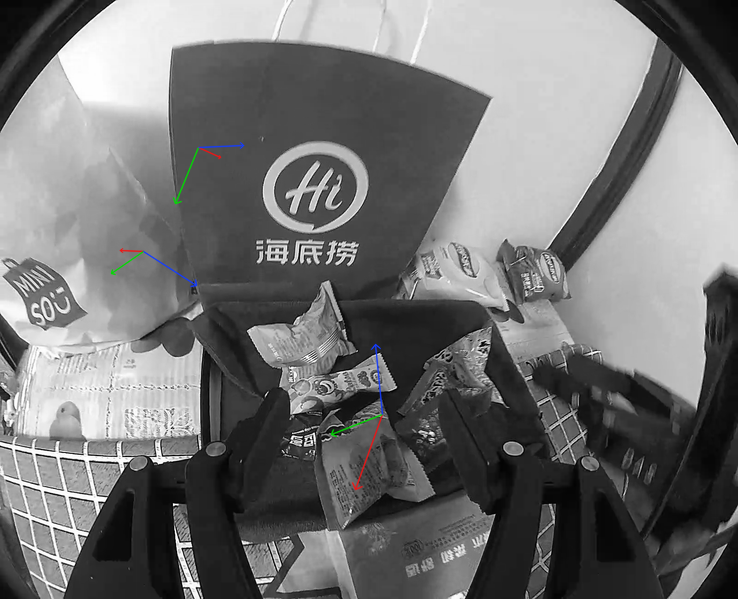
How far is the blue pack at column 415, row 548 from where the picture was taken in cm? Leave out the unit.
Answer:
14.7
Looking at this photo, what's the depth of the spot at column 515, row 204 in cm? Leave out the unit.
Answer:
41.8
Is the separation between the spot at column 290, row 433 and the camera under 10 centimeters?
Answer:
no
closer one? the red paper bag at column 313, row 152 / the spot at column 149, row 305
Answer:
red paper bag at column 313, row 152
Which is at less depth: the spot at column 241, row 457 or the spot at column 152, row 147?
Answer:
spot at column 241, row 457
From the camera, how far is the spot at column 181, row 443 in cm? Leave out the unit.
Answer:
19.2
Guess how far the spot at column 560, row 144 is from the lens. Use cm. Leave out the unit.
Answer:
31.9
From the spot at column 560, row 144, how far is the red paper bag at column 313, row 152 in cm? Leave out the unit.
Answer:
42.9
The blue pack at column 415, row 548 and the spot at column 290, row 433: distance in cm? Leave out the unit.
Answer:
13.5
